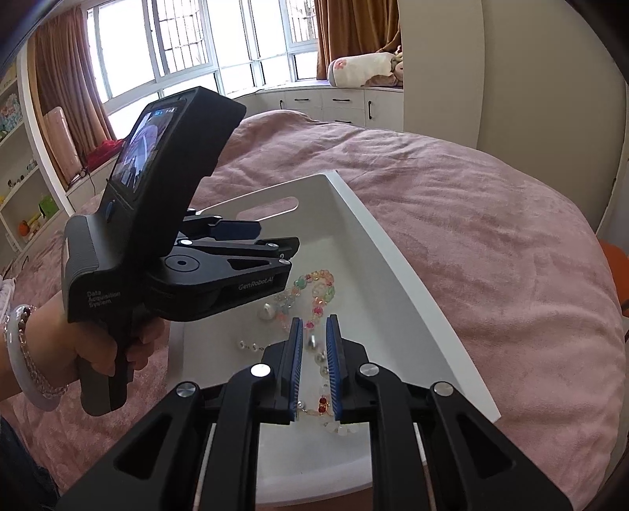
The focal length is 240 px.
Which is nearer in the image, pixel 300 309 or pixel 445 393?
pixel 445 393

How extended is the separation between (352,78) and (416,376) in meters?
1.641

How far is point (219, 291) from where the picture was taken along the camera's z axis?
0.332 ft

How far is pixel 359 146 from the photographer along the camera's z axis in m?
0.542

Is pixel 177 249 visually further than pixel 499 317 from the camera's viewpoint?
No

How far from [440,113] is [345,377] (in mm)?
1191

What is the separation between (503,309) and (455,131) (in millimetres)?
1017

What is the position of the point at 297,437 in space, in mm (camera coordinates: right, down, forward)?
(-16, 156, 172)

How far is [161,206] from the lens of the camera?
0.079m

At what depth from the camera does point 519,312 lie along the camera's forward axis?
0.652ft

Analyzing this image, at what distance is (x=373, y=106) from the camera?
1.294m

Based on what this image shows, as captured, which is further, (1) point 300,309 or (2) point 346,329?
(1) point 300,309

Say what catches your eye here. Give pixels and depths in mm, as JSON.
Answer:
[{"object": "rolled cushion", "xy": [361, 70], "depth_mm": 1135}]

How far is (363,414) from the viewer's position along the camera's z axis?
0.066 m

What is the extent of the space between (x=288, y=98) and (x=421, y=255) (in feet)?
6.261

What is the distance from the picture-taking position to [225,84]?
202.6 cm

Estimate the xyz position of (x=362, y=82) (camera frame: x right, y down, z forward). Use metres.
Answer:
(0.301, -1.130, 1.199)

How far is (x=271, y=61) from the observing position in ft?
6.651
